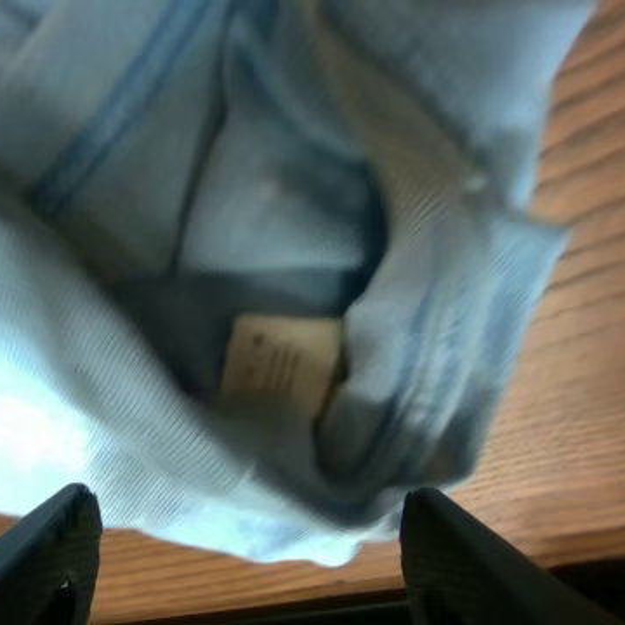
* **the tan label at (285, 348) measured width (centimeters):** 3.1
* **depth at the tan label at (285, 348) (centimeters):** 15.5
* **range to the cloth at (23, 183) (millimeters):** 140
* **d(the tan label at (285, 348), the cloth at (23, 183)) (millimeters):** 80
